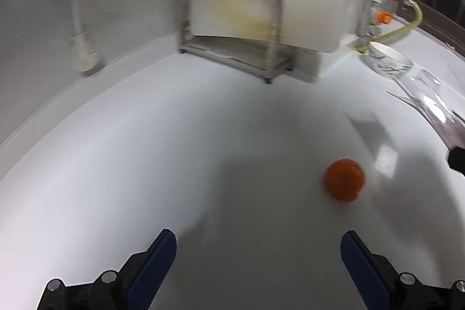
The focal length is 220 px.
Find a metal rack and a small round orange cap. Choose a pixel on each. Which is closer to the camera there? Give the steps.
Metal rack: pixel (235, 50), depth: about 33.8 cm
Small round orange cap: pixel (344, 180), depth: about 19.2 cm
Depths: 19.2 < 33.8
Answer: small round orange cap
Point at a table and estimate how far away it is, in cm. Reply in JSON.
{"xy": [122, 160], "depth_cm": 20.7}
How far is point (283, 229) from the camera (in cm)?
18.1
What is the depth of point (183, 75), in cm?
32.2
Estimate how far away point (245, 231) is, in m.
0.176
